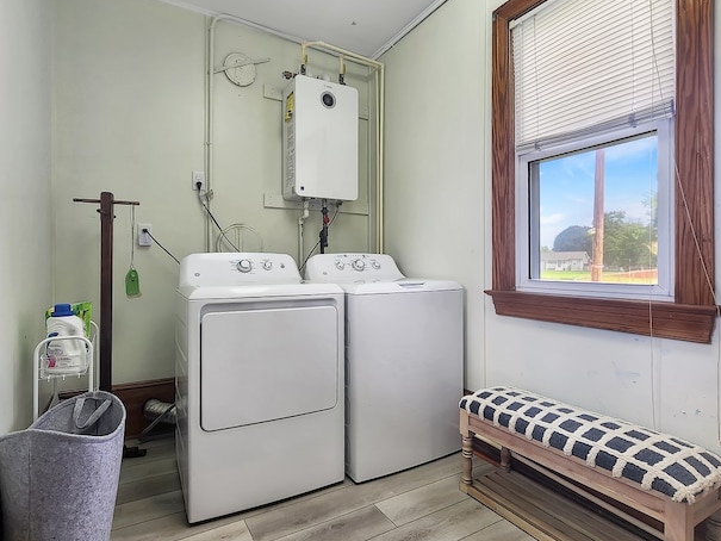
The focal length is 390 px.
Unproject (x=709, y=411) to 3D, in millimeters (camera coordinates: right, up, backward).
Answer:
(1116, -451, -1261)

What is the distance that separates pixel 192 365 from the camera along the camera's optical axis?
4.85ft

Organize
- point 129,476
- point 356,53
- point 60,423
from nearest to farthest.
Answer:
point 60,423 → point 129,476 → point 356,53

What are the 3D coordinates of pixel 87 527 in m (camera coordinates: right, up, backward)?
(-0.77, -0.72, -1.12)

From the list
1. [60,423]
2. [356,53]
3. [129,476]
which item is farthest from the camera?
[356,53]

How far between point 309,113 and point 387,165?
26.6 inches

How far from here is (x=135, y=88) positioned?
2.17m

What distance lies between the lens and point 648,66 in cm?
139

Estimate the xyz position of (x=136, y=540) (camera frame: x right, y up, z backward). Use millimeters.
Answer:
(-790, -951, -1408)

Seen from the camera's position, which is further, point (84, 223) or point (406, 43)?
point (406, 43)

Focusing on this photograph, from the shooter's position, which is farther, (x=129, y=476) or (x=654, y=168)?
(x=129, y=476)

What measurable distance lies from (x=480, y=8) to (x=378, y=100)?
0.93 m

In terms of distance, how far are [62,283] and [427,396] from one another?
1.95 metres

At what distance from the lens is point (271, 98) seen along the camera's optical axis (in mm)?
2519

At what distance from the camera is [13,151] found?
1.39 meters

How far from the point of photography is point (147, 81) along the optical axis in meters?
2.20

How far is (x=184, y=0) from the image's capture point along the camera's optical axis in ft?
7.36

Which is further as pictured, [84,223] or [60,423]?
[84,223]

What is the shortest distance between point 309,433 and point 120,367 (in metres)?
1.20

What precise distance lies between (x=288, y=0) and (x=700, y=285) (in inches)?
93.7

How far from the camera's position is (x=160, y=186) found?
2237mm

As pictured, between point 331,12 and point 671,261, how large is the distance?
2.18 meters

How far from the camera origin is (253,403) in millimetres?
1570
